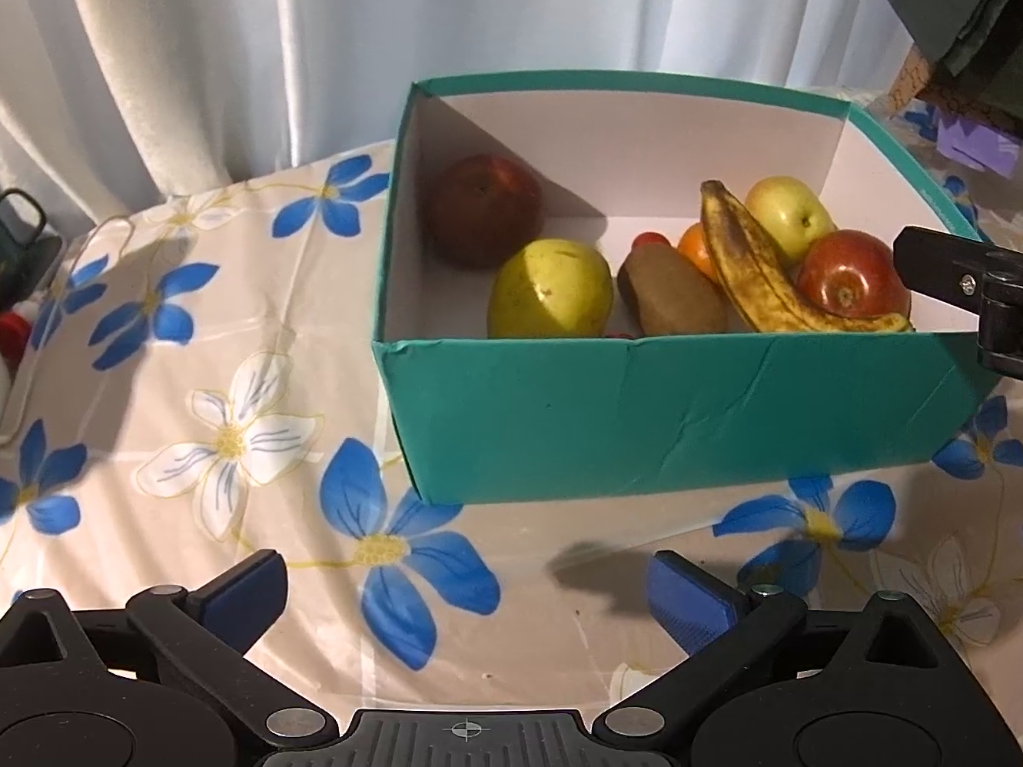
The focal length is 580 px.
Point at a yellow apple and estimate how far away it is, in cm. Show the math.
Location: (554, 289)
Opposite edges: (493, 288), (612, 288)
Apparent span = 612 - 493 = 119 px
Actual span ~ 5.7 cm
Depth = focal length * actual span / apparent span = 580 * 5.7 / 119 = 27.8 cm
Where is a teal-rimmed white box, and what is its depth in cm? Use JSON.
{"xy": [494, 420], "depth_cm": 19.9}
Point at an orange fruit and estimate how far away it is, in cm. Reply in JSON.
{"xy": [691, 247], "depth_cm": 30.0}
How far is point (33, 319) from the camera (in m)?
0.364
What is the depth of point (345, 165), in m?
0.425
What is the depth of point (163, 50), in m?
0.313
